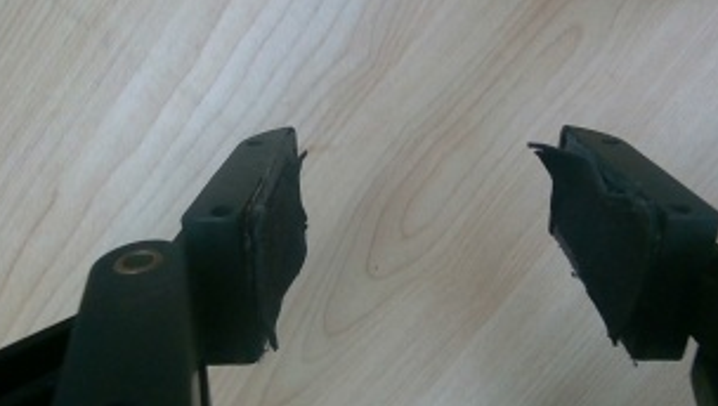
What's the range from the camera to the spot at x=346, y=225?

21 cm.

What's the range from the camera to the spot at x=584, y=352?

20 cm.

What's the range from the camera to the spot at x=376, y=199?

20 cm.

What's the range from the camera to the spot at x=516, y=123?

19 cm.

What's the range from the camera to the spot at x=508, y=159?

19 cm.

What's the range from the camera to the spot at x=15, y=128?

23 cm.

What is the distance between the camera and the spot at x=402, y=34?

20 cm.

